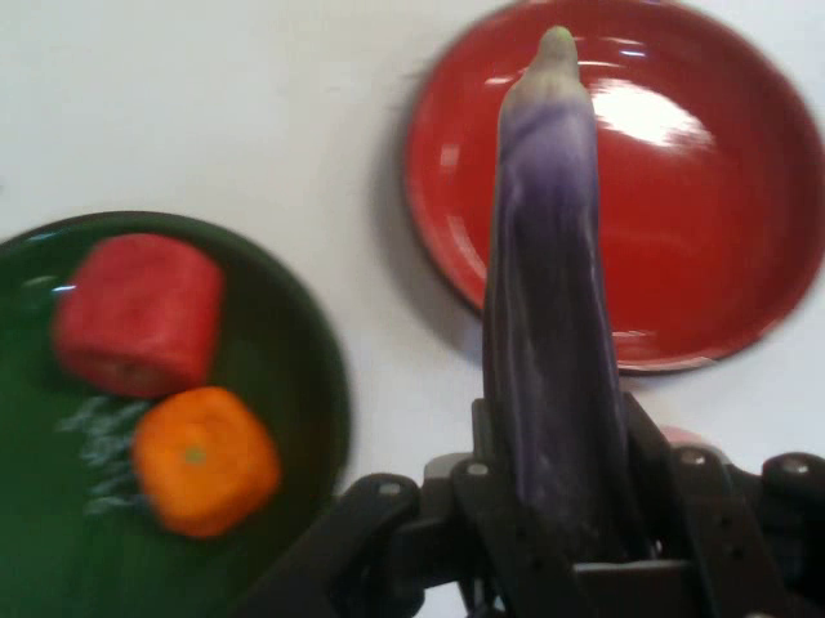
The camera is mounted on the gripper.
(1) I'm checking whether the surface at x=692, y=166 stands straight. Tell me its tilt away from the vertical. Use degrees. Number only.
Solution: 88
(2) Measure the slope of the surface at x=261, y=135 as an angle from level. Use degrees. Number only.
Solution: 0
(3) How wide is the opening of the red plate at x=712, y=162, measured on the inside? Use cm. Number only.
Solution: 22.7
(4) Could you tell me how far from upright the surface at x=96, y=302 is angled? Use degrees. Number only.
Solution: 83
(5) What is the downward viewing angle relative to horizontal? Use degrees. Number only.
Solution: 68
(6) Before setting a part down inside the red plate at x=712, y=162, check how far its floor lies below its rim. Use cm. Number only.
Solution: 2.7
